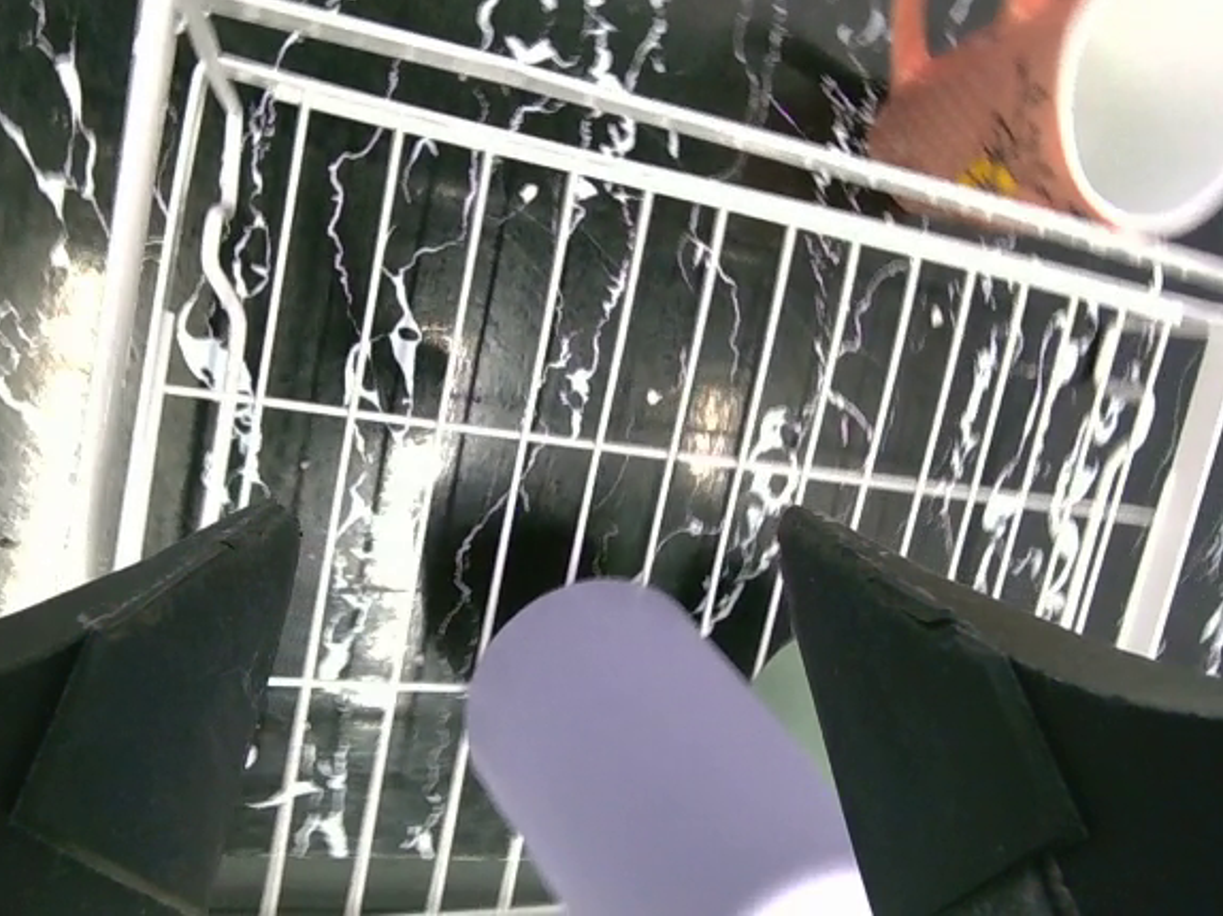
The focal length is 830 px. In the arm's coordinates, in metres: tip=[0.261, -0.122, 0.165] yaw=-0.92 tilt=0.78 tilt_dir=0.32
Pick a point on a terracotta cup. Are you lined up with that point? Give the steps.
Terracotta cup: at (1106, 58)
Spot straight below the gripper: (412, 410)
Gap right in the image ≈ 0.211 m
Gap up in the image ≈ 0.119 m
Image right, in the arm's axes = (cos(yaw), sin(yaw)) = (cos(-0.92), sin(-0.92)) = (0.606, -0.796)
Image up, in the arm's axes = (-sin(yaw), cos(yaw)) = (0.796, 0.606)
Move = gap right × image right + gap up × image up = 0.211 × (0.606, -0.796) + 0.119 × (0.796, 0.606) = (0.223, -0.096) m
New position = tip + move = (0.261, -0.122) + (0.223, -0.096) = (0.484, -0.218) m
Length of the move = √(0.223² + (-0.096)²) = 0.243 m
Lined up (within 0.02 m)? 0.243 ≥ 0.02, so no
